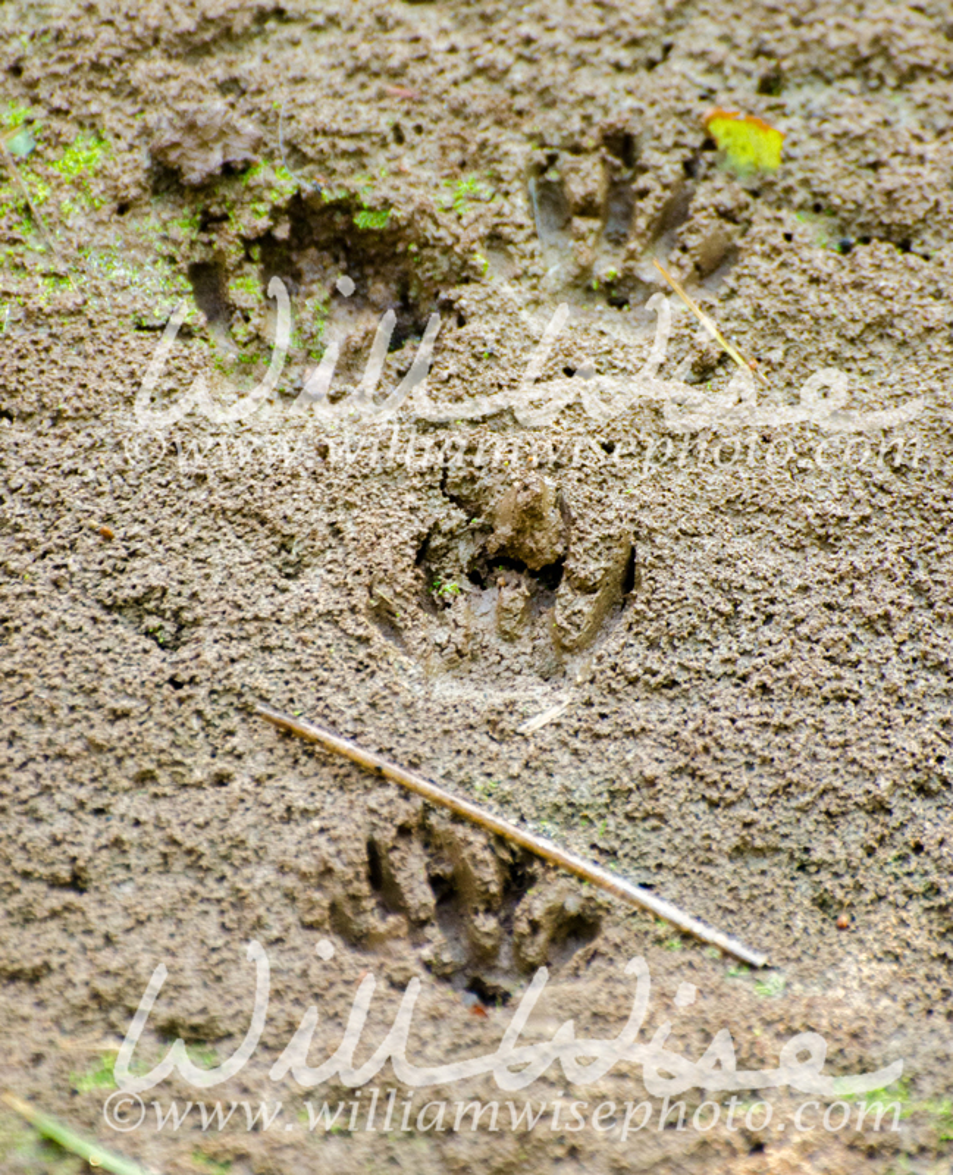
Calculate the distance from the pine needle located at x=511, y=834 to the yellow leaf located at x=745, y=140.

Approximately 20.6 cm.

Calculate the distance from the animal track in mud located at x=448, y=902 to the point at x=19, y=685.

Approximately 10.8 cm.

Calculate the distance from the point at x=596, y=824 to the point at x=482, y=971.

Approximately 4.1 cm.

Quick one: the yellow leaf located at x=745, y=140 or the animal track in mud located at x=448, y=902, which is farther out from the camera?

That would be the yellow leaf.

